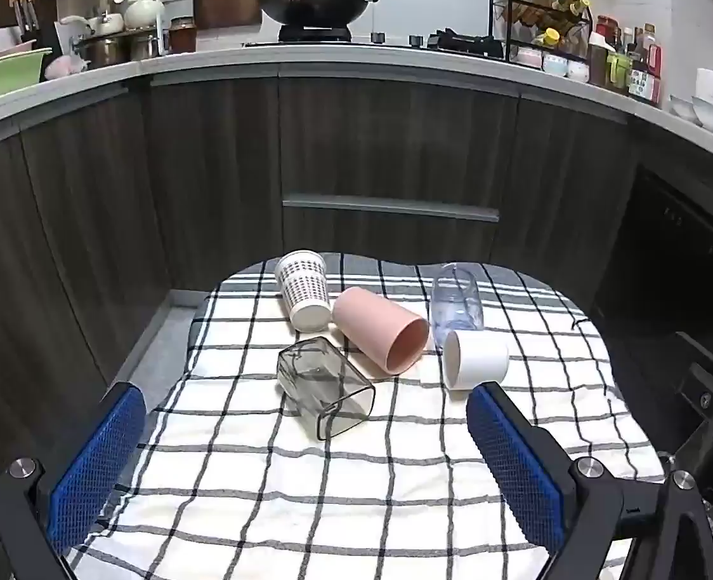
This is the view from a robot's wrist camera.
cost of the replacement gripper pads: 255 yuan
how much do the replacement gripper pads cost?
255 yuan
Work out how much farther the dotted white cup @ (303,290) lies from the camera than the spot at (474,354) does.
around 8.5 centimeters
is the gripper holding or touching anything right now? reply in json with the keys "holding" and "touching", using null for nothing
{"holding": null, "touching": null}
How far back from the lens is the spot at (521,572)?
around 25.7 centimeters
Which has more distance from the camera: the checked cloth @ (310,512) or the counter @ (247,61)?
the counter
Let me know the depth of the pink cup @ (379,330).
around 43.7 centimeters
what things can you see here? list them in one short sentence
there are several cups lying on a checked cloth, with dark cabinets and a counter holding a wok, pots and bottles behind.
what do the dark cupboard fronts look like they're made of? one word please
wood
